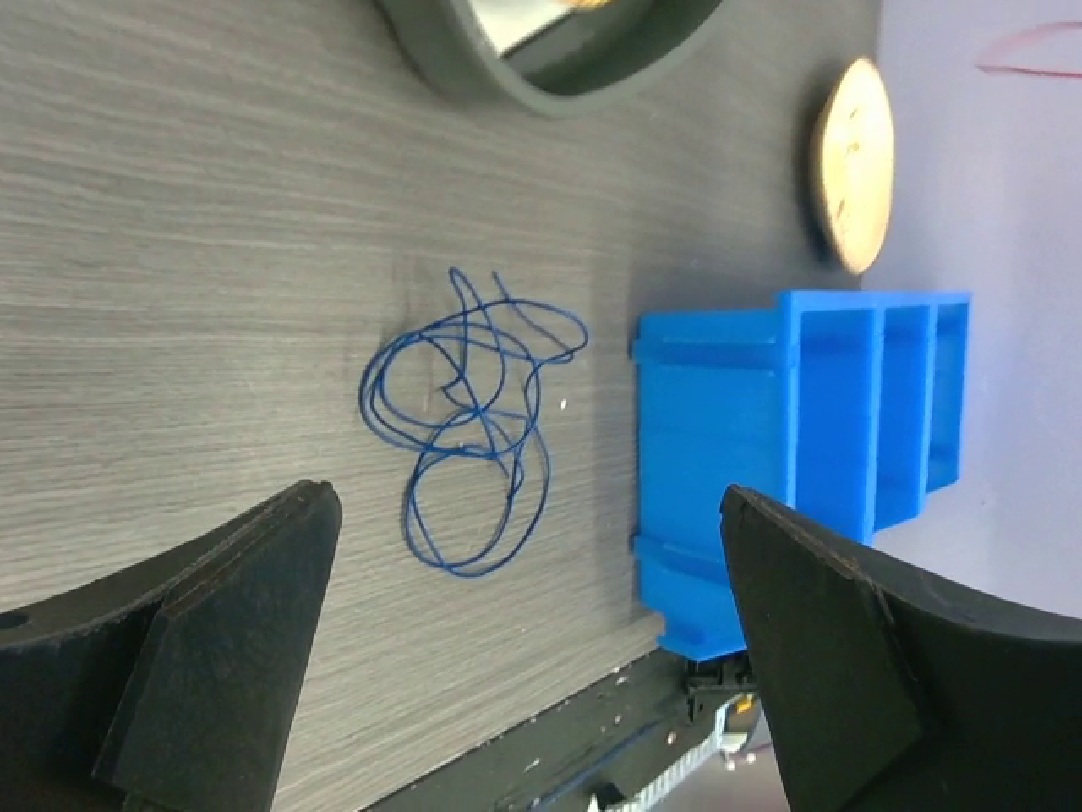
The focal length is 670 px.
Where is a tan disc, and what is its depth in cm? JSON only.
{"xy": [854, 127], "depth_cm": 67.6}
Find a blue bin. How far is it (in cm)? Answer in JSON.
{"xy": [820, 401], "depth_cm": 49.4}
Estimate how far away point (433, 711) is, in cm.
34.3
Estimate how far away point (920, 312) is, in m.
0.57
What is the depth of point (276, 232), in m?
0.26
